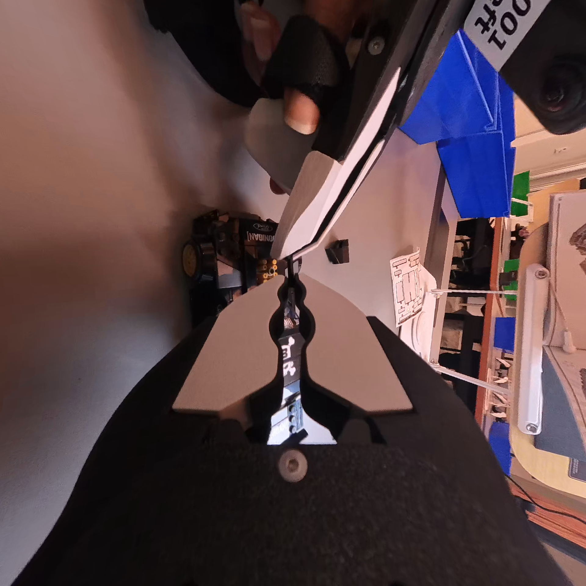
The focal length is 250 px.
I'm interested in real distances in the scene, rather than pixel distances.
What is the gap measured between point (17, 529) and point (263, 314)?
138 millimetres

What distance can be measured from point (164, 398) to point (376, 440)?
0.183 feet

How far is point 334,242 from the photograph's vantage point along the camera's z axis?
0.850ft

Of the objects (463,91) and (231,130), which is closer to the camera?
(231,130)

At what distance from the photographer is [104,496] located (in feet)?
0.159

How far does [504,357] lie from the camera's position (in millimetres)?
1690

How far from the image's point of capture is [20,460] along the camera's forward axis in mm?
103

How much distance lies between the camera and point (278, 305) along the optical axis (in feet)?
0.336

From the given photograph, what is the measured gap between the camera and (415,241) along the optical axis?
17.17 inches

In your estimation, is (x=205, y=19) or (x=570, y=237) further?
(x=570, y=237)

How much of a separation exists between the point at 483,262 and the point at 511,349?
54.7 centimetres

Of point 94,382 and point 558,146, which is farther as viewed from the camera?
point 558,146

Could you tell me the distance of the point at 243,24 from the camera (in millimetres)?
125

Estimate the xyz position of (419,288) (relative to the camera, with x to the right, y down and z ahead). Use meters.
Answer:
(0.214, -0.007, 0.414)

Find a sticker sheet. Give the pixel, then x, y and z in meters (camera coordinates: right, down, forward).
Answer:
[407, 291], at (0.182, -0.002, 0.390)

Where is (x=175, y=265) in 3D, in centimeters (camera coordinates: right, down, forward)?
(-7.0, -1.6, 14.5)

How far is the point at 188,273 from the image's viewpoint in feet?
0.466

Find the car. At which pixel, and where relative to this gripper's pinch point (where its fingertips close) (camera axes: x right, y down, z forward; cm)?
(228, 253), offset (-3.7, -1.4, -0.5)

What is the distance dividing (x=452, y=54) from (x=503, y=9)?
144 millimetres
